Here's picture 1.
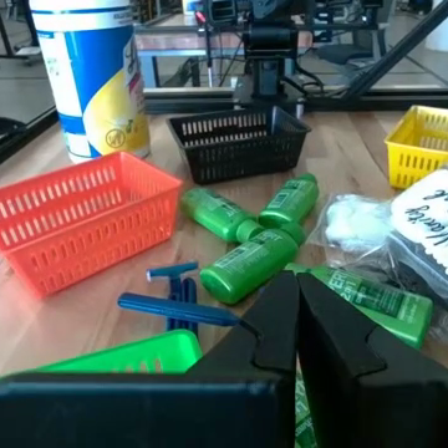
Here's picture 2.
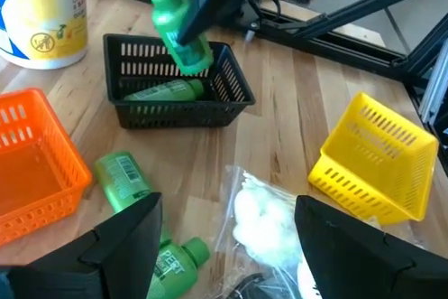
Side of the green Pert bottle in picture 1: right.
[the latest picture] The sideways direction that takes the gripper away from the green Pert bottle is right.
